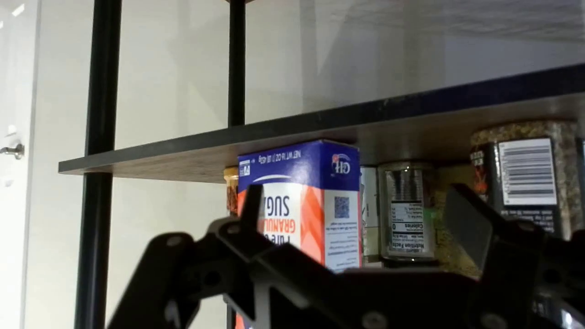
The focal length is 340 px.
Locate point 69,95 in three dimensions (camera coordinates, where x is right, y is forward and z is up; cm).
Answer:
(-86.2, 128.5, 27.1)

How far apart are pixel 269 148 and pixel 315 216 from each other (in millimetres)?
65

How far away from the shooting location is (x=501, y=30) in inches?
20.39

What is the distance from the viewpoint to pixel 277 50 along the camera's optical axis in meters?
0.750

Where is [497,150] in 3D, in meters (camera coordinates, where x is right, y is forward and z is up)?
(0.113, 0.187, 0.009)

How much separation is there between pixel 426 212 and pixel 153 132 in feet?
2.820

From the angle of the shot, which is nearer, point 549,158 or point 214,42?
point 549,158

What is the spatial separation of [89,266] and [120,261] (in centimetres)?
70.9

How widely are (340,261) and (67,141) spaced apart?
1.364 m

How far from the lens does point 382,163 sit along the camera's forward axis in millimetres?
345

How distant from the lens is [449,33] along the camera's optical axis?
55.9cm

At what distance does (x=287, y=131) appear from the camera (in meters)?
0.205

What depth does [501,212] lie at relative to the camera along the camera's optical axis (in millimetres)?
182

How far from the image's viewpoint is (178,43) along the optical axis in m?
0.964

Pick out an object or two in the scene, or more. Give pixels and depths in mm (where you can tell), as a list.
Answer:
- shelf board (183,157)
- box (311,220): 209 mm

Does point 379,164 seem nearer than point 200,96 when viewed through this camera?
Yes

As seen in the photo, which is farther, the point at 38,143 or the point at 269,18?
the point at 38,143

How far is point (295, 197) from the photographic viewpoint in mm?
221
